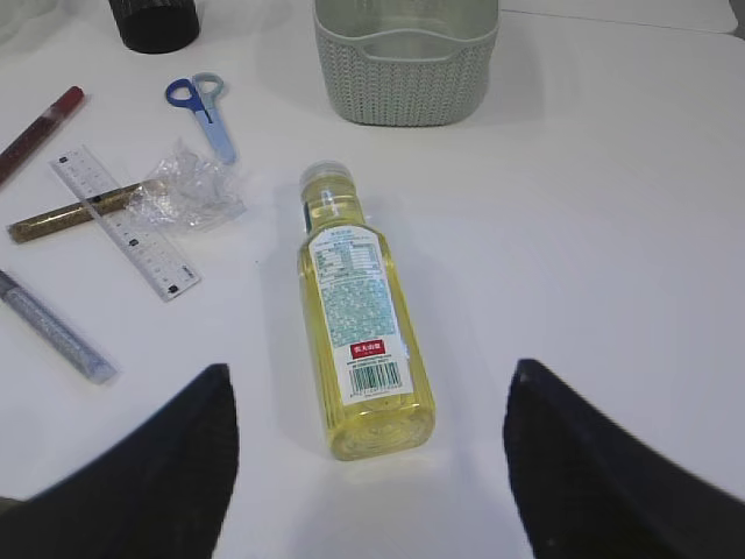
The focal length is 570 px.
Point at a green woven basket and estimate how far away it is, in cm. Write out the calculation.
Position in the image: (408, 59)
Edge pixels: (320, 64), (489, 64)
Span in the image = 489 - 320 = 169 px
Actual span ~ 13.9 cm
Distance = focal length * actual span / span in the image = 570 * 13.9 / 169 = 46.9 cm
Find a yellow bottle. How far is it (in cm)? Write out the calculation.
Position in the image: (355, 316)
Edge pixels: (305, 318), (405, 298)
Span in the image = sqrt((405 - 305)**2 + (318 - 298)**2) = 102 px
Actual span ~ 6.0 cm
Distance = focal length * actual span / span in the image = 570 * 6.0 / 102 = 33.5 cm
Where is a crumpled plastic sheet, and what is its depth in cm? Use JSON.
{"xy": [187, 188], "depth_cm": 44.9}
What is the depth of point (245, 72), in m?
0.56
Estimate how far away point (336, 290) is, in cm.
32.5
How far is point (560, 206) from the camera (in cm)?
45.3
